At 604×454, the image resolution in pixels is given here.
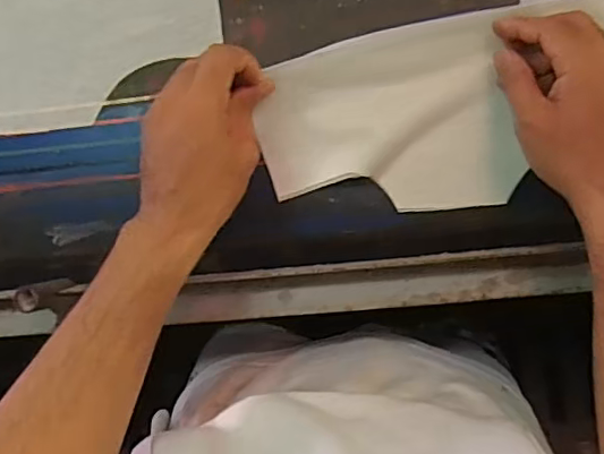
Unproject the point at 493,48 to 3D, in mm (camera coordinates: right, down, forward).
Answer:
(140, -131, 468)

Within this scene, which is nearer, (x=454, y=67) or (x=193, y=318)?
(x=454, y=67)

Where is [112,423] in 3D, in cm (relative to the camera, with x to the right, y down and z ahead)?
(-12.1, 12.6, 40.4)

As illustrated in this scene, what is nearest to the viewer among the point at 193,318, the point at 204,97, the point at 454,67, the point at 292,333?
the point at 204,97

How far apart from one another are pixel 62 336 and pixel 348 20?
0.312 m

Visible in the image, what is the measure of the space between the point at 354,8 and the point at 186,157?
18.9 centimetres

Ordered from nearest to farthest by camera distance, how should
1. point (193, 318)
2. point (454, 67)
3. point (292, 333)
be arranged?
point (454, 67) < point (193, 318) < point (292, 333)

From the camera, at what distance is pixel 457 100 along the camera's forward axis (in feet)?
1.572

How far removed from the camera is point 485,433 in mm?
396

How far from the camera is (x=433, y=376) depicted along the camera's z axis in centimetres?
56.2

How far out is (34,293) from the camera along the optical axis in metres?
0.484

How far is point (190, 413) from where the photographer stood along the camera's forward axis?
556mm

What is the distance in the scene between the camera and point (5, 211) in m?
0.533

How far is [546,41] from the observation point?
0.428 meters

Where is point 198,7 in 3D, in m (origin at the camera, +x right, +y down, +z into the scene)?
(-0.081, -0.173, 0.503)

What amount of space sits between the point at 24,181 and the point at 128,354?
207 mm

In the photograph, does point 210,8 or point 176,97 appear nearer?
point 176,97

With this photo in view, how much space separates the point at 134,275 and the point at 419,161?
0.231m

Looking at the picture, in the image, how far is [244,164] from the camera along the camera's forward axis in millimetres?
441

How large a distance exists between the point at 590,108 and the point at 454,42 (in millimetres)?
115

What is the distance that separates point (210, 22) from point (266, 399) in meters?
0.293

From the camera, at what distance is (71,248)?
53.8cm

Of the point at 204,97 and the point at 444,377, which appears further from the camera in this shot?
the point at 444,377
